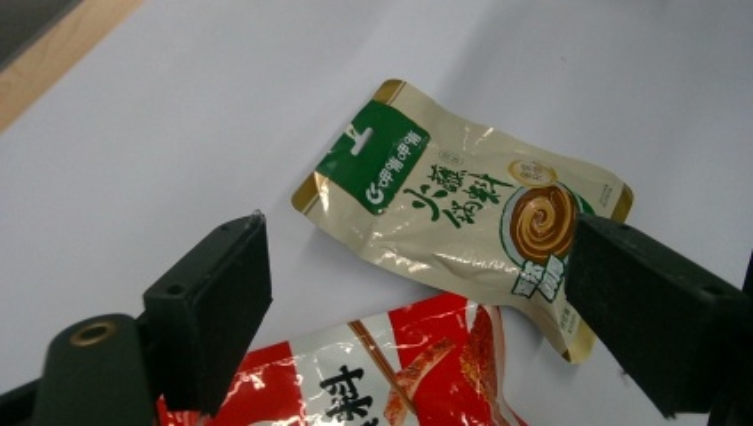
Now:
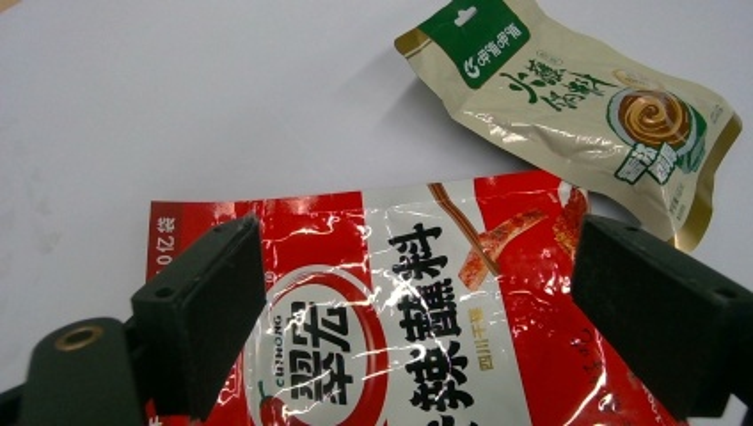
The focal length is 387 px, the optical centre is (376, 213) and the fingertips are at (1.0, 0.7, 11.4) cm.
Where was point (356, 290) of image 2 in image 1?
out of view
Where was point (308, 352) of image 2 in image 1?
out of view
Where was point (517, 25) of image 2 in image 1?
[416, 131]
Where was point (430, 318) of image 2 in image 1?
out of view
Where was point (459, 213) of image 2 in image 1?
[377, 351]
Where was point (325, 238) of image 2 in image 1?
[264, 393]
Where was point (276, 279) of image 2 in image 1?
out of view
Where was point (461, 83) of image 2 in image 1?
[365, 215]
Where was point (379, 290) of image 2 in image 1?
out of view
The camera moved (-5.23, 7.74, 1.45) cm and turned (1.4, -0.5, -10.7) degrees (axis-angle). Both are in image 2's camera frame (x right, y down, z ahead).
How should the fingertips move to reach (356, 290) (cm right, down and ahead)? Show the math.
In image 1: out of view, so can't triangulate
Estimated depth ~ 18.3 cm
Right of the camera = (x - centre x) * depth / focal length = (356 - 376) * 18.3 / 387 = -0.9 cm
Down from the camera = (y - centre y) * depth / focal length = (290 - 213) * 18.3 / 387 = 3.6 cm
Offset = (right, down, depth) - fingertips = (-0.9, 3.6, 18.3) - (1.0, 0.7, 11.4) = (-1.9, 2.9, 6.9) cm
If I closed now, would that point be between the fingertips? no
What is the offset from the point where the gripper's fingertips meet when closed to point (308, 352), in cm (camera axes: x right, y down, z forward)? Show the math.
In image 1: out of view, so can't triangulate
Estimated depth ~ 17.2 cm
Right of the camera = (x - centre x) * depth / focal length = (308 - 376) * 17.2 / 387 = -3.0 cm
Down from the camera = (y - centre y) * depth / focal length = (352 - 213) * 17.2 / 387 = 6.2 cm
Offset = (right, down, depth) - fingertips = (-3.0, 6.2, 17.2) - (1.0, 0.7, 11.4) = (-4.0, 5.5, 5.8) cm
If I closed now, would that point be between the fingertips? no
